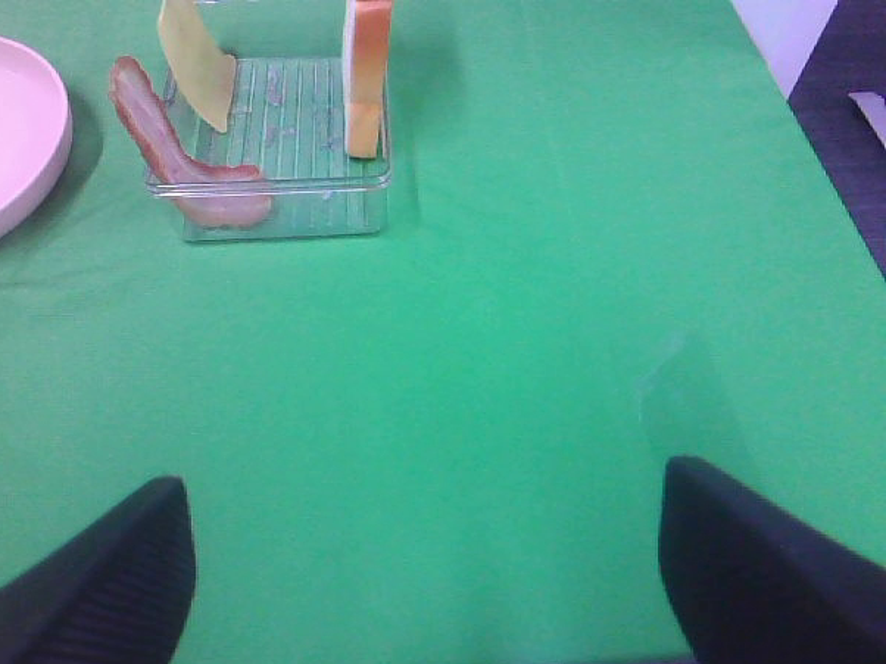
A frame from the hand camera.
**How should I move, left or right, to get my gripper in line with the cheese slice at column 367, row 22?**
left

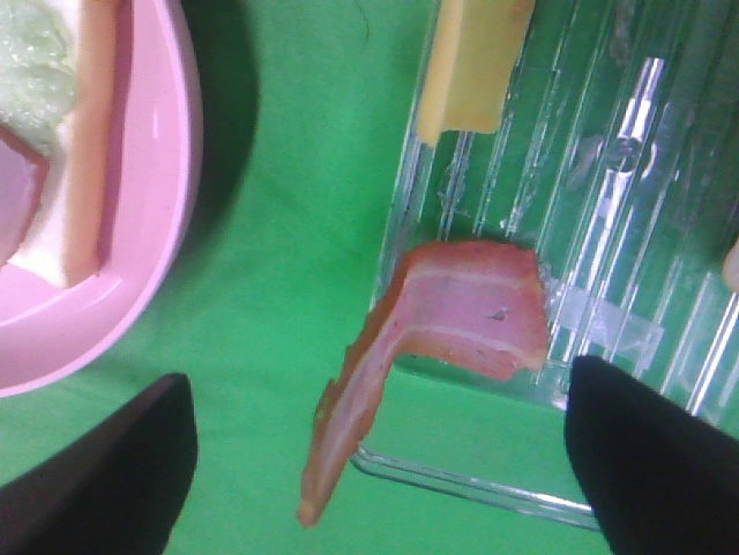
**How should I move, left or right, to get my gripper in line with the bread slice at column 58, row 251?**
left

